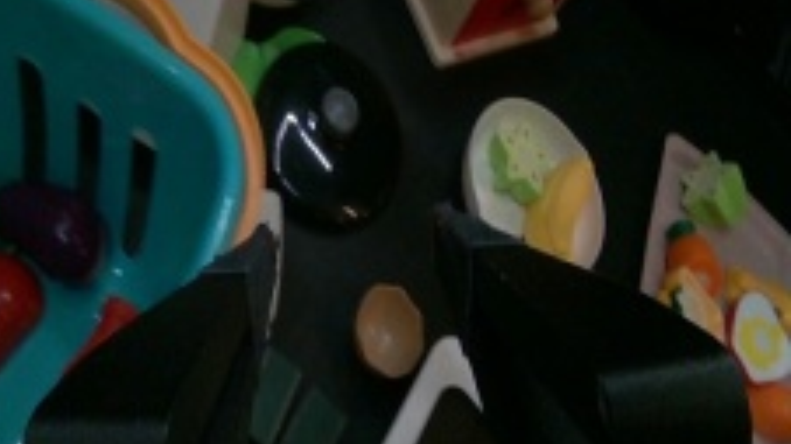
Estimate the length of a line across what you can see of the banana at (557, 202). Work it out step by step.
Real size: about 3.0 cm
Endpoints: (541, 198), (581, 209)
Size in the image = sqrt((581 - 541)^2 + (209 - 198)^2) = 41 px
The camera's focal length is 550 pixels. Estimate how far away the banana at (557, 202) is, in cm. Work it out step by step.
Distance = focal length * real size / size in the image = 550 * 3.0 / 41 = 40.2 cm
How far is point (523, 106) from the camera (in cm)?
43.2
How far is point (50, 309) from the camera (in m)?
0.287
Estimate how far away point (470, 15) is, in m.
0.435
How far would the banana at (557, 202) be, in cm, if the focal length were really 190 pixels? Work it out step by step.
Distance = focal length * real size / size in the image = 190 * 3.0 / 41 = 13.9 cm
